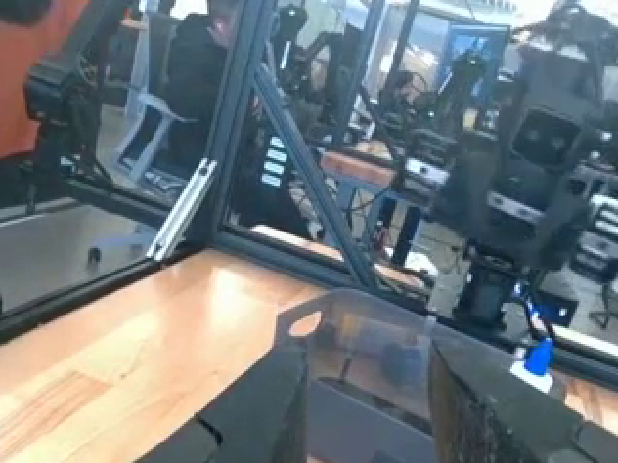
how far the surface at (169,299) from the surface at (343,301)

18.7 cm.

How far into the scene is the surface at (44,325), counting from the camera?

49.6 cm.

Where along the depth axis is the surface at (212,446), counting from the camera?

6.7 cm.

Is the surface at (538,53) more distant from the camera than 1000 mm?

No.

